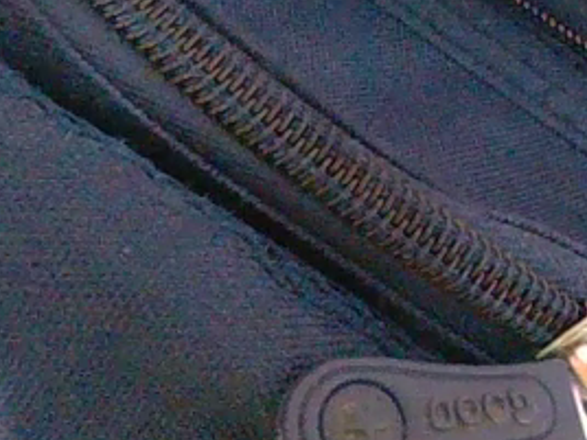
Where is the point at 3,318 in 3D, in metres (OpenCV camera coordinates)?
(-0.028, 0.010, 0.089)

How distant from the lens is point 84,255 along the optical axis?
87 millimetres

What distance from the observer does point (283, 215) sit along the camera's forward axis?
95 mm

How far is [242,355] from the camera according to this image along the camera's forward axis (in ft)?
0.288

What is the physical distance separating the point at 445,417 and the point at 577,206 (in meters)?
0.051

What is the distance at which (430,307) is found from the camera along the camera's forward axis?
96 millimetres

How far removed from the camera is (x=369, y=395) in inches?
3.05

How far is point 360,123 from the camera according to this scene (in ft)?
0.360

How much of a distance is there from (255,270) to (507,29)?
0.166 feet

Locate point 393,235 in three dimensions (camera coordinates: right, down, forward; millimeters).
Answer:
(11, 2, 92)

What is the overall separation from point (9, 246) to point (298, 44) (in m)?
0.043

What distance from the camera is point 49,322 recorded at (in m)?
0.089

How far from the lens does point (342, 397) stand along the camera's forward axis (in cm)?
7.7

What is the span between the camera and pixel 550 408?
80mm

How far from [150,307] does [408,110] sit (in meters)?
0.044

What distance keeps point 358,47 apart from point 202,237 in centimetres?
3.7

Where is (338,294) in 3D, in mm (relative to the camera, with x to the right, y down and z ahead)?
(5, 8, 96)
